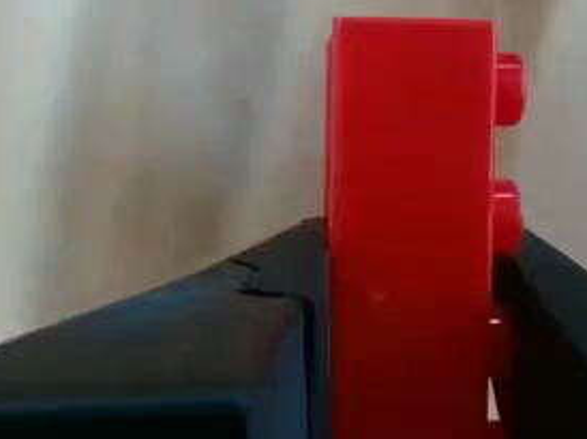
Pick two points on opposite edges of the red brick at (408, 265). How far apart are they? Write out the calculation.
Actual span ~ 2.0 cm
Edges: (327, 264), (492, 267)
Apparent span = sqrt((492 - 327)**2 + (267 - 264)**2) = 165 px
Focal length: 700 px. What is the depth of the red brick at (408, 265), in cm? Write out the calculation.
Depth = focal length * actual span / apparent span = 700 * 2.0 / 165 = 8.5 cm
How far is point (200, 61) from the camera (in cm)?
12.2
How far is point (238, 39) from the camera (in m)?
0.122
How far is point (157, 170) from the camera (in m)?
0.122
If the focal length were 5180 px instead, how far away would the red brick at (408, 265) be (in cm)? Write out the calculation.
Depth = focal length * actual span / apparent span = 5180 * 2.0 / 165 = 62.8 cm
